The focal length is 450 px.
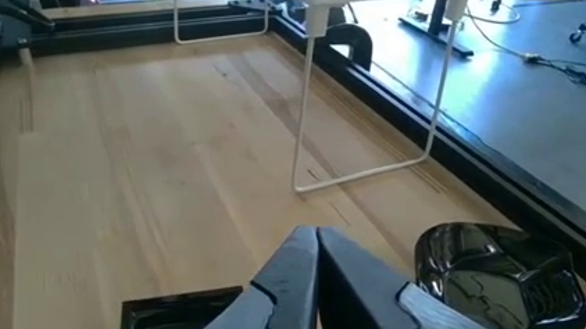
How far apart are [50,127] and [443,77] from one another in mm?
332

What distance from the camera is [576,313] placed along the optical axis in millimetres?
236

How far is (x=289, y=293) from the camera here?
2.75 inches

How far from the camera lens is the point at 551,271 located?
0.26m

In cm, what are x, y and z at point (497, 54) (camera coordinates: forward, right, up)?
(313.5, 141.1, 75.7)

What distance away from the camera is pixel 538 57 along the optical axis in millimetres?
3073

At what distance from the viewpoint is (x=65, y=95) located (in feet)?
1.44

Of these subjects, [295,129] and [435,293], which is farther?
[295,129]

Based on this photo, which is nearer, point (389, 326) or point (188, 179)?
point (389, 326)

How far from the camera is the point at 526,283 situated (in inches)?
10.01

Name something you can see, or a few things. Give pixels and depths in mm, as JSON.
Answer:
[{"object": "leaf-shaped plate", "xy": [497, 279], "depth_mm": 256}, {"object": "square plate", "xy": [178, 318], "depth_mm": 228}]

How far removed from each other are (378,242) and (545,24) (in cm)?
412.5

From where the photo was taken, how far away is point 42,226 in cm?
28.9

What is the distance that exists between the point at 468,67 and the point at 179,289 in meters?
2.99

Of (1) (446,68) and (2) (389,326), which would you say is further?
(1) (446,68)

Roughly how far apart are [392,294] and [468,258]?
0.21 m

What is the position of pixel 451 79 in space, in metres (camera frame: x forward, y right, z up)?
(2.728, 0.953, 0.509)

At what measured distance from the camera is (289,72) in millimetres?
517
